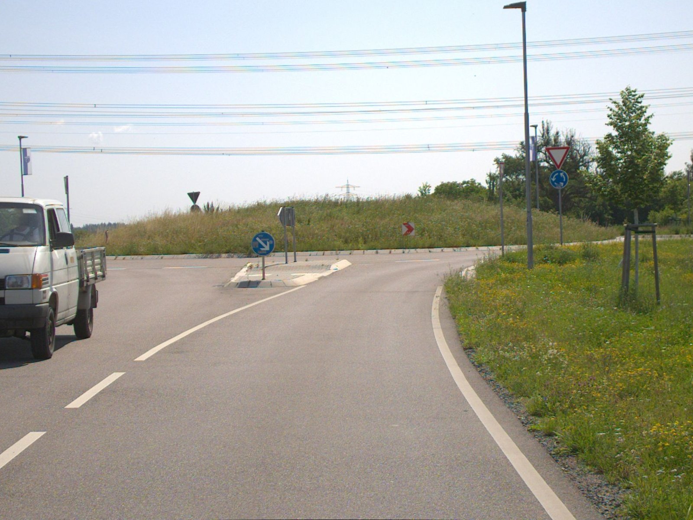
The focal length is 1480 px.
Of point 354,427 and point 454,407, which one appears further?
point 454,407

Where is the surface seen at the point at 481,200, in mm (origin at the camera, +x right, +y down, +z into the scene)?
(6166, -2686, 67630)

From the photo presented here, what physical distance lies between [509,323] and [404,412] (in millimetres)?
7456

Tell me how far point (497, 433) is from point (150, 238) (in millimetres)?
51110

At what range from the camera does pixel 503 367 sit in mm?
15406

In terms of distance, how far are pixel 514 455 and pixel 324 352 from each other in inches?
319

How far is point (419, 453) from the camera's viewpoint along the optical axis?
32.8ft

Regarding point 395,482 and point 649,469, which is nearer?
point 649,469

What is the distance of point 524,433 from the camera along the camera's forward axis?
1082cm

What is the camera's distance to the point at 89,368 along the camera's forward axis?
1609cm

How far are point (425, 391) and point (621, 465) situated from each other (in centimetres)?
488

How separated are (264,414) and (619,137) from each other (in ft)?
66.1

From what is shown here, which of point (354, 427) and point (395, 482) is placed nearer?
point (395, 482)

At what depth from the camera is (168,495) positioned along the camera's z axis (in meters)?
8.43

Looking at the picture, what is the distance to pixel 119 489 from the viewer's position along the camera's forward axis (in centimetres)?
862

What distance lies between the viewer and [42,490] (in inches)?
338

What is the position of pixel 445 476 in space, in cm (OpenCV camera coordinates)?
(61, 132, 911)

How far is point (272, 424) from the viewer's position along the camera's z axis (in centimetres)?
1142

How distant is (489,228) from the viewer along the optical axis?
198 ft

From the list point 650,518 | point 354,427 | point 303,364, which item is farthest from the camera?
point 303,364

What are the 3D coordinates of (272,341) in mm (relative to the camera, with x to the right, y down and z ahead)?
(-963, 1055, 19275)

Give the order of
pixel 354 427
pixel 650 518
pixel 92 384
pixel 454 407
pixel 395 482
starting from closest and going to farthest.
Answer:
1. pixel 650 518
2. pixel 395 482
3. pixel 354 427
4. pixel 454 407
5. pixel 92 384

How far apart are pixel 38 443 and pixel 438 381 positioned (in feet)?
16.2
